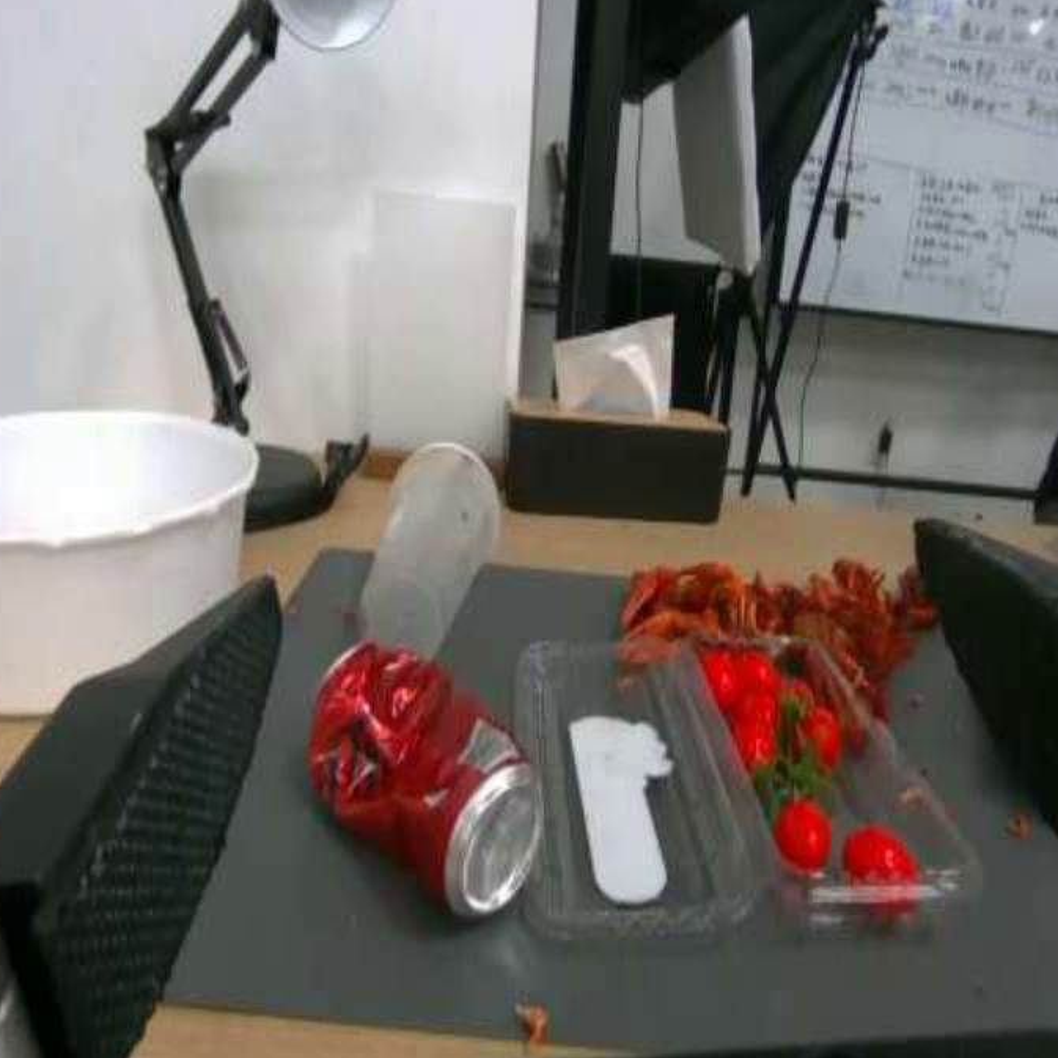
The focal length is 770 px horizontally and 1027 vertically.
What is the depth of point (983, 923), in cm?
36.4
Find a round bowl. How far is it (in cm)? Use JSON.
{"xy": [44, 544], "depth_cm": 40.1}
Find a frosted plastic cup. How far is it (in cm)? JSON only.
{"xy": [437, 544], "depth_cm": 53.5}
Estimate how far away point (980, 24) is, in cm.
242.1
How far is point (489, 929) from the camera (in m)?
0.34
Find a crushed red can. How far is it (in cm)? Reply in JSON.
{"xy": [417, 769], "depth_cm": 37.1}
